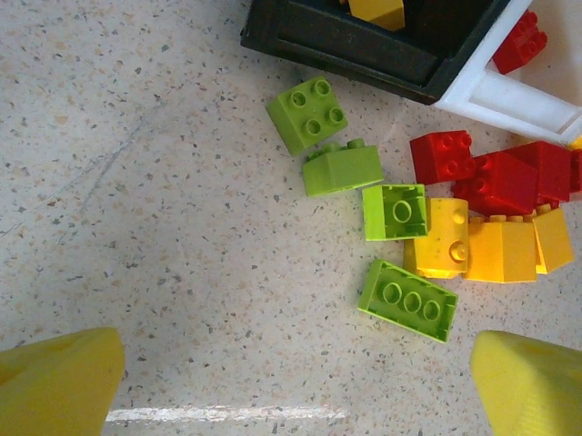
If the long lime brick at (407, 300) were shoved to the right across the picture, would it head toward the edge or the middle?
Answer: the edge
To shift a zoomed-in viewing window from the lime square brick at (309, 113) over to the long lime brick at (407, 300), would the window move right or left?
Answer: right
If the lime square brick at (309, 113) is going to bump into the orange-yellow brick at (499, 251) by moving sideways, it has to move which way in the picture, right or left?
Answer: right
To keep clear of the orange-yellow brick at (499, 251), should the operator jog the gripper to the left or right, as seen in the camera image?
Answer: left
